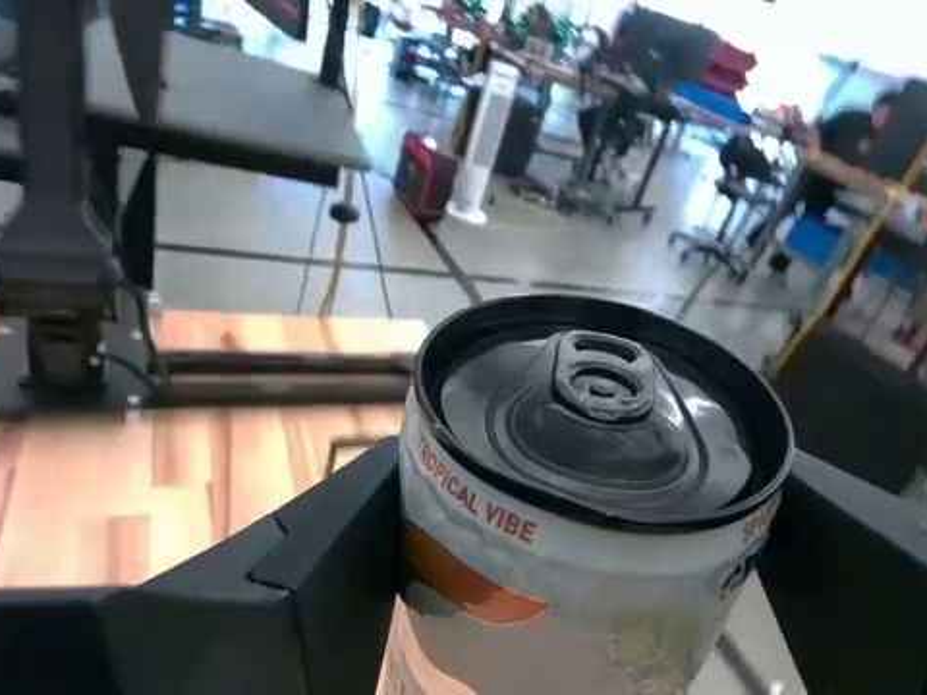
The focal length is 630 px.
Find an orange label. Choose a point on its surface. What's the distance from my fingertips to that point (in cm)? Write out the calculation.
Where the fingertips would meet: at (585, 458), depth ≈ 10.9 cm
Orange label: at (470, 582), depth ≈ 7.8 cm
Ahead = object depth − fingertip depth = 7.8 − 10.9 = -3.1 cm
Right of the fingertips ≈ -1.7 cm
Down from the fingertips ≈ 1.0 cm
Total distance = √(ahead² + right² + down²) = √((-3.1)² + (-1.7)² + 1.0²) = 3.7 cm
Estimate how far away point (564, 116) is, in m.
5.03
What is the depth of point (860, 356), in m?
2.19
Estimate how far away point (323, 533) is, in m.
0.07
